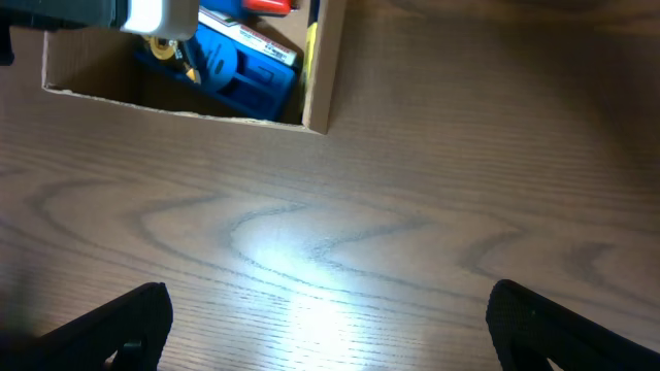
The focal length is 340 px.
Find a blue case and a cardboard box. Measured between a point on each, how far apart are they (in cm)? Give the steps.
Blue case: pixel (249, 80), depth ≈ 28.9 cm
Cardboard box: pixel (93, 67), depth ≈ 26.4 cm
Offset across the image ≈ 11.9 cm
Depth offset = 28.9 - 26.4 = 2.5 cm
Straight-line distance = sqrt(offset across the image^2 + depth offset^2) = sqrt(11.9^2 + 2.5^2) = 12.2 cm
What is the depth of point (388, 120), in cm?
30.4
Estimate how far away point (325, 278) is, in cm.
32.6
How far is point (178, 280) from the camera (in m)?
0.342
